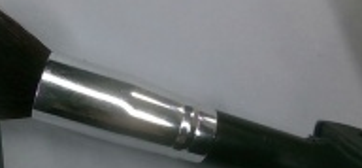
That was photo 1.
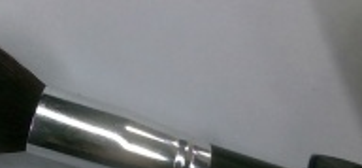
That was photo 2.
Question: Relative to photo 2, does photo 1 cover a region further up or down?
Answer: Down.

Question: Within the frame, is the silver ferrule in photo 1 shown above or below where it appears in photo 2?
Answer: Above.

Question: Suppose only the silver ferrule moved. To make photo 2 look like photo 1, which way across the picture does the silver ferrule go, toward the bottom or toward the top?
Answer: Toward the top.

